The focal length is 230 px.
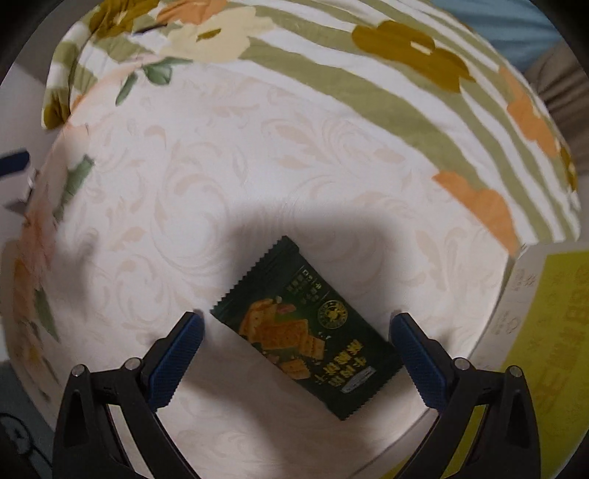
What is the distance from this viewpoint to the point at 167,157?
101mm

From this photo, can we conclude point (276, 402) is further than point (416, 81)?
No

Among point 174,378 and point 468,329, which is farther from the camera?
point 468,329

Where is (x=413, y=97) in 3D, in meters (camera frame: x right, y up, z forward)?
(0.198, 0.261, 0.277)

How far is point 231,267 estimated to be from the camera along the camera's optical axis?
0.104 metres

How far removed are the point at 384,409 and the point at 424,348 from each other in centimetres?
7.2

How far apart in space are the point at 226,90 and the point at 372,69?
0.330 metres

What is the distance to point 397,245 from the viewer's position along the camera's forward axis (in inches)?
4.17

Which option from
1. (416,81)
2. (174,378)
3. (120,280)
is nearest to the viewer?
(174,378)

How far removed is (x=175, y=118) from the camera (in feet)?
0.328

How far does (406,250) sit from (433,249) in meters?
0.018

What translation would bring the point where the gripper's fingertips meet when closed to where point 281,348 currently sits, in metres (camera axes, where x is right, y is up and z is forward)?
(-0.008, -0.011, -0.027)

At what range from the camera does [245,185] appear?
0.103 meters

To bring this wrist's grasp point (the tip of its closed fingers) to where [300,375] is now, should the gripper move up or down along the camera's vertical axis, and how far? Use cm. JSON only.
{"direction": "down", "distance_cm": 2.6}

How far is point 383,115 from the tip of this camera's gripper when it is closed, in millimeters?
315

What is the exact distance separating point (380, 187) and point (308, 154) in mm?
39

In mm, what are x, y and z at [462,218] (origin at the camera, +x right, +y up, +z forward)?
(98, 19, 106)

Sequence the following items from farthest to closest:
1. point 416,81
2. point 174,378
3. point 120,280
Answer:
point 416,81 → point 120,280 → point 174,378

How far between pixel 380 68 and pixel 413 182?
338mm

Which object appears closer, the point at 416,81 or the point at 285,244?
the point at 285,244

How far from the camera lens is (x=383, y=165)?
0.105 m

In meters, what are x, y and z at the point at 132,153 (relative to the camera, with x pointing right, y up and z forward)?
(-0.098, 0.059, 0.100)

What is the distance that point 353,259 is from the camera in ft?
0.346

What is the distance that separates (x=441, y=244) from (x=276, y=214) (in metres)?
0.091

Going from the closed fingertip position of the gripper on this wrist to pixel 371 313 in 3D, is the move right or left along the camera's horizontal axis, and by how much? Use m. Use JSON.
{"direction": "right", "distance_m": 0.037}

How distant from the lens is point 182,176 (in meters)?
0.101

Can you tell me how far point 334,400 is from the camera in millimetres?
103
